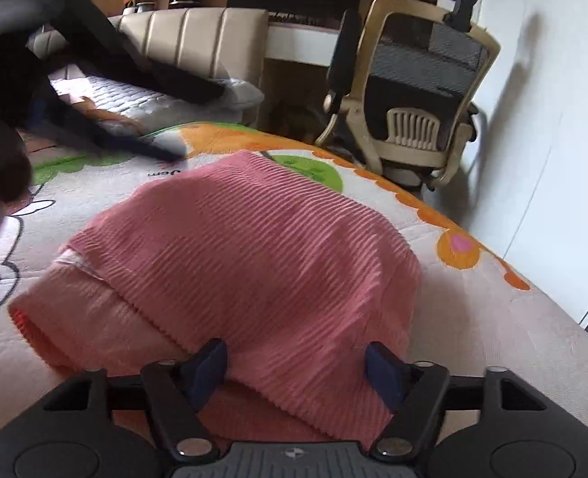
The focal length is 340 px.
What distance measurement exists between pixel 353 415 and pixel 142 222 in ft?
0.479

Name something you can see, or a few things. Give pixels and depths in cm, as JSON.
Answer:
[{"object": "white wall", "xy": [562, 97], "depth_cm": 60.0}, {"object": "cartoon play mat", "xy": [494, 337], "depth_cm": 20.1}, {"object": "office chair", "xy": [416, 97], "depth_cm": 97.4}, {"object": "pink ribbed garment", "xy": [244, 251], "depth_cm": 17.1}, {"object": "beige headboard", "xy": [199, 37], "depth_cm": 132.4}]

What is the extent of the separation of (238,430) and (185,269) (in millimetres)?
80

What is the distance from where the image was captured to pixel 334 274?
17.4 cm

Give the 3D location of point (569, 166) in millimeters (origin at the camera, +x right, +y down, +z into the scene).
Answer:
(627, -182, 573)

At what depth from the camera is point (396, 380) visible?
9.5 centimetres

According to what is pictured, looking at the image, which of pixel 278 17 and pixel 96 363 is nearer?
pixel 96 363

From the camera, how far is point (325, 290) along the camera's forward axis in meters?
0.169

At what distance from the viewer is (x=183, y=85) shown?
0.097 metres

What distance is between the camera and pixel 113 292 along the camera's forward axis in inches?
5.72

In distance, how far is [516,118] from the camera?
33.80 inches

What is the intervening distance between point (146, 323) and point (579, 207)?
2.569ft

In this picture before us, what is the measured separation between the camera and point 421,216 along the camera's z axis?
33.7cm

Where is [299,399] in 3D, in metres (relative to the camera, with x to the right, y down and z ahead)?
(0.002, 0.068, 0.132)

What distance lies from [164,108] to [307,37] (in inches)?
34.71

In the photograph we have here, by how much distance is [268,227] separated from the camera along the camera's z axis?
0.606ft

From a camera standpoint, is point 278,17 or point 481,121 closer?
point 481,121

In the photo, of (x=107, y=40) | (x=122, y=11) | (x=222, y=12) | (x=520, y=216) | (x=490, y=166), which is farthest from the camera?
(x=122, y=11)
